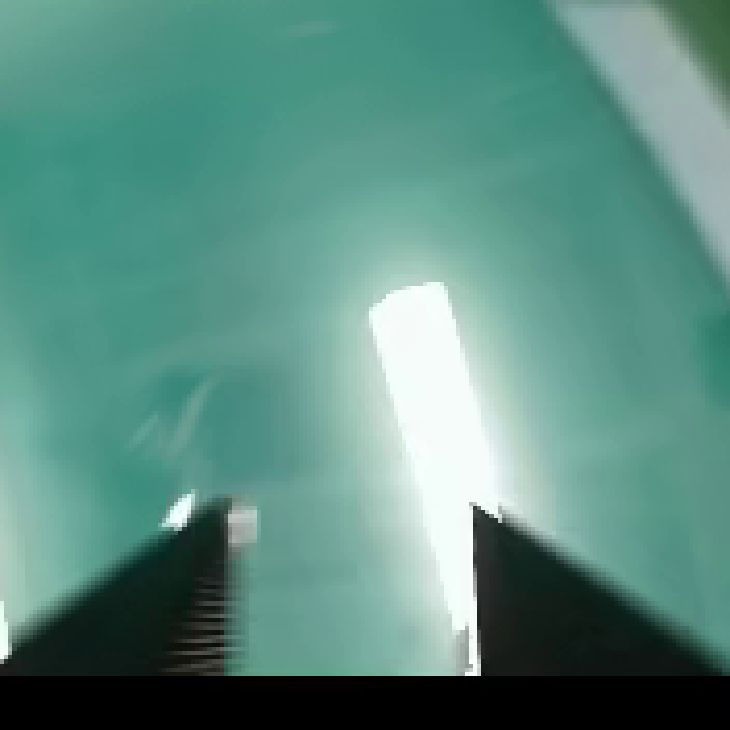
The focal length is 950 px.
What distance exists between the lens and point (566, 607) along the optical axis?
124 millimetres

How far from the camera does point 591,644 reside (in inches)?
4.46

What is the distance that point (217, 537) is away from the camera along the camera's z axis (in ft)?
0.487

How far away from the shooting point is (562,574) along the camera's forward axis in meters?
0.136

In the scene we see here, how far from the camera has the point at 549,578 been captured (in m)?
0.133

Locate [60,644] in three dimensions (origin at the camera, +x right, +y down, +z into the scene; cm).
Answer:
(-3.5, 3.3, 10.8)

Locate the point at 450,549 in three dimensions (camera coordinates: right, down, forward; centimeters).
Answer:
(3.5, 7.6, 39.3)

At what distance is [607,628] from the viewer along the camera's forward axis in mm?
118

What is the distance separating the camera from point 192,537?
14.4 cm

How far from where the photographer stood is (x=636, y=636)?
116 millimetres

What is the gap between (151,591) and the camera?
4.93 inches
